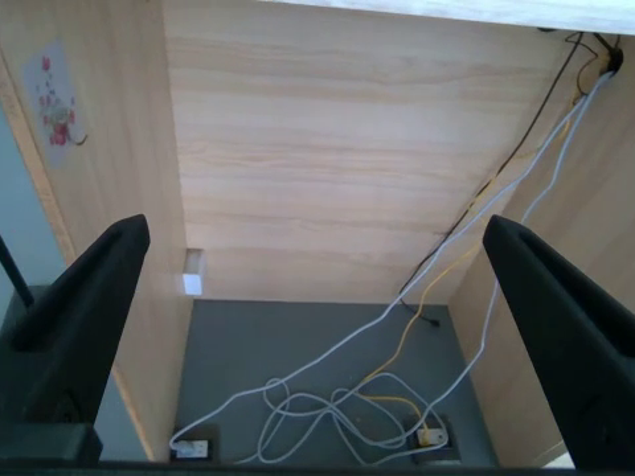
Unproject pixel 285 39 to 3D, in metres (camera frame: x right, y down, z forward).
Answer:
(-0.052, -0.318, 0.726)

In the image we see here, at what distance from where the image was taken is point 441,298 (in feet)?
4.122

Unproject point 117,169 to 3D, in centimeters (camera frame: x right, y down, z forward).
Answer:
(-20.7, -7.0, 45.4)

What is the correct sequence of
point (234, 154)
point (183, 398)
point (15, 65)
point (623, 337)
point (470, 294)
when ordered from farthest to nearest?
1. point (470, 294)
2. point (183, 398)
3. point (234, 154)
4. point (15, 65)
5. point (623, 337)

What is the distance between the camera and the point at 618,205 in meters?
0.766

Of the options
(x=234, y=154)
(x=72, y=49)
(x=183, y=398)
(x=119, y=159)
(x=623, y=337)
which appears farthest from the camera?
(x=183, y=398)

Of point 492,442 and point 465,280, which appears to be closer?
point 492,442

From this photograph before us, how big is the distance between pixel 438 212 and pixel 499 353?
1.155ft

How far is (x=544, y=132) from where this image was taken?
89.2cm

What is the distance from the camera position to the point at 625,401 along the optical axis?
8.3cm

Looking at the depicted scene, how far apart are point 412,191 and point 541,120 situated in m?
0.268

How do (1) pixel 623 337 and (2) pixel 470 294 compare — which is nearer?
(1) pixel 623 337

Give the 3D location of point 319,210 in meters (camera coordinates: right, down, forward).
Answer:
(0.004, -0.056, 0.992)

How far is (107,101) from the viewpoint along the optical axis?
1.369ft

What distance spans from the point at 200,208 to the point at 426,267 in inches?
22.94

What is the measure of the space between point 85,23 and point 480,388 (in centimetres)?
109.3

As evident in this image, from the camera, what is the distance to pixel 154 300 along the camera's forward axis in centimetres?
69.0

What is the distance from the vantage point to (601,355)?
0.090m

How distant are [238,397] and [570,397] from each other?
1010 millimetres

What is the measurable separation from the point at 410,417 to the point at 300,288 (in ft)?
1.327

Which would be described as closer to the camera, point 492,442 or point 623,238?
point 623,238

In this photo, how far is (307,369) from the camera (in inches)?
42.92

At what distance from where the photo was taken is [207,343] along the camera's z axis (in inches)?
42.87
